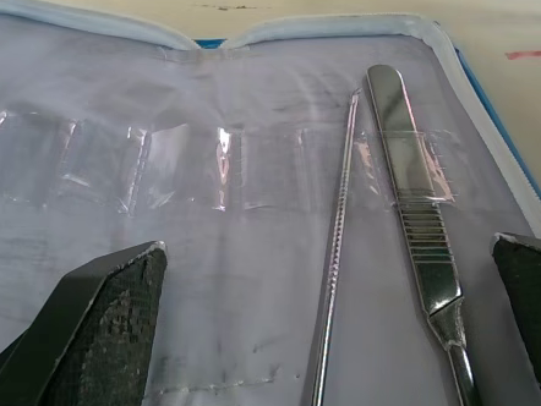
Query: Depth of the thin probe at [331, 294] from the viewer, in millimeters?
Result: 96 millimeters
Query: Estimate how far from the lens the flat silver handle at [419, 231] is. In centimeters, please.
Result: 10.4 centimeters
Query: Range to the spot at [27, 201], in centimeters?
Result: 11.2 centimeters
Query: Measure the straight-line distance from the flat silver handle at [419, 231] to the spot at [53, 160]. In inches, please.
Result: 3.6 inches
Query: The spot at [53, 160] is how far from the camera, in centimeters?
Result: 12.3 centimeters
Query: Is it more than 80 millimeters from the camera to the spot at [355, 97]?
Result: Yes
